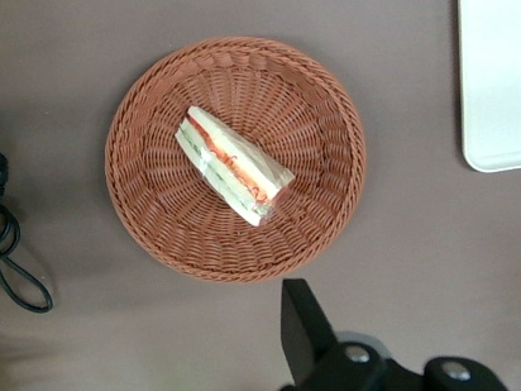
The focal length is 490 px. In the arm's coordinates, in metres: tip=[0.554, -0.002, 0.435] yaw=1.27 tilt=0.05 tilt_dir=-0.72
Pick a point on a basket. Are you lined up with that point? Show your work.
Basket: at (163, 192)
Where the gripper would land: (198, 92)
Offset right in the image ≈ -0.044 m
Offset up in the image ≈ -0.127 m
Image right, in the arm's axes = (cos(yaw), sin(yaw)) = (cos(1.27), sin(1.27)) = (0.296, 0.955)
Image up, in the arm's axes = (-sin(yaw), cos(yaw)) = (-0.955, 0.296)
Move = offset right · image right + offset up · image up = -0.044 · (0.296, 0.955) + (-0.127) · (-0.955, 0.296) = (0.108, -0.080) m
Goal = tip + move = (0.554, -0.002) + (0.108, -0.080) = (0.662, -0.082) m
Distance to move = √(0.108² + (-0.080)²) = 0.134 m
Lined up (within 0.02 m)? 0.134 ≥ 0.02, so no
